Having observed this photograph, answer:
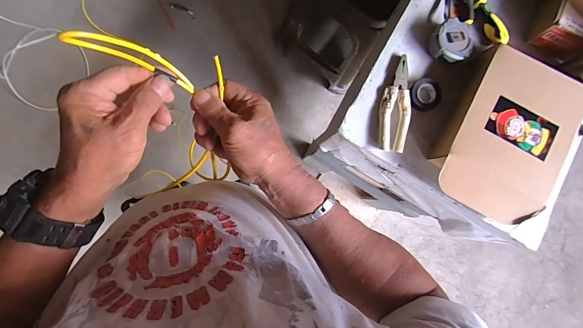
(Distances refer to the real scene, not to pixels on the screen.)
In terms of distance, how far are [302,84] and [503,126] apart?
0.876 meters

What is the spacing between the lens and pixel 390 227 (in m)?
1.343

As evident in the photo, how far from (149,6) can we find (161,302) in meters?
1.370

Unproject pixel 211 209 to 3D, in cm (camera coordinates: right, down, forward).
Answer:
(-7.9, 4.5, 31.0)

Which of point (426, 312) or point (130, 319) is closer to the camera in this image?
point (130, 319)

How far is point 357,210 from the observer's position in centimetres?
136.5

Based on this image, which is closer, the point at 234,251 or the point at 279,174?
the point at 234,251

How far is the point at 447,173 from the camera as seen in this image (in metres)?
0.590

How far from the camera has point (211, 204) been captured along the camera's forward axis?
1.039 feet

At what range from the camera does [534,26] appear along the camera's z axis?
0.701 m

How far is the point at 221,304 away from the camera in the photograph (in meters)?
0.219

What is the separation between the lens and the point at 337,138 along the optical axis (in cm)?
67.0

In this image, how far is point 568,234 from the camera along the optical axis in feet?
4.852

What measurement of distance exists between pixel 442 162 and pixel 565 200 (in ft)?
5.180

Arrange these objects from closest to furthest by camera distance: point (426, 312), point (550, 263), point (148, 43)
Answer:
point (426, 312)
point (148, 43)
point (550, 263)

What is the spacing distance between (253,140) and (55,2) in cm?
137.8

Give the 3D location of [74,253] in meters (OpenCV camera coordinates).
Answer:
(-0.190, 0.078, 0.273)

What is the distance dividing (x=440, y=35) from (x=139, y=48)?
603mm

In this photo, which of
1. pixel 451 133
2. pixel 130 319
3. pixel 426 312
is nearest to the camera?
pixel 130 319

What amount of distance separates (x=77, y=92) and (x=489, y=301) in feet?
5.696

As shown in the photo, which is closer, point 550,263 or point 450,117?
point 450,117

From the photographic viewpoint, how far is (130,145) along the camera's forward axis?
0.800 ft

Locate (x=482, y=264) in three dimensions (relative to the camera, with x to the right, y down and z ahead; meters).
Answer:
(0.889, 0.470, 1.447)
